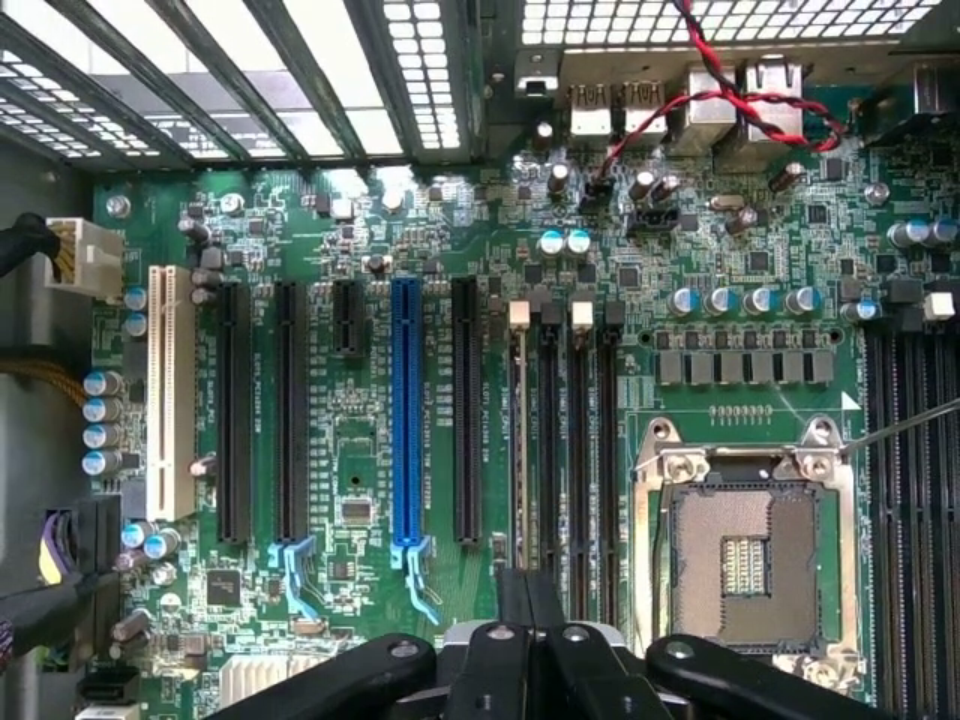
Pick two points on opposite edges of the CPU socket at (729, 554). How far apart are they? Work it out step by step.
Actual span: about 7.7 cm
Edge pixels: (633, 555), (855, 553)
Span in pixels = sqrt((855 - 633)^2 + (555 - 553)^2) = 222 px
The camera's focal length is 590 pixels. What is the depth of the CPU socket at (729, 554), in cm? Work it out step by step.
Distance from the camera = focal length * actual span / span in pixels = 590 * 7.7 / 222 = 20.5 cm
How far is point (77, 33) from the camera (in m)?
0.136
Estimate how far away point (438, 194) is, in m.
0.211
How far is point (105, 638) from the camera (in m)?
0.200
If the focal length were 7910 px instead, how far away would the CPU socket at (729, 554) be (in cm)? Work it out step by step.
Distance from the camera = focal length * actual span / span in pixels = 7910 * 7.7 / 222 = 274.4 cm
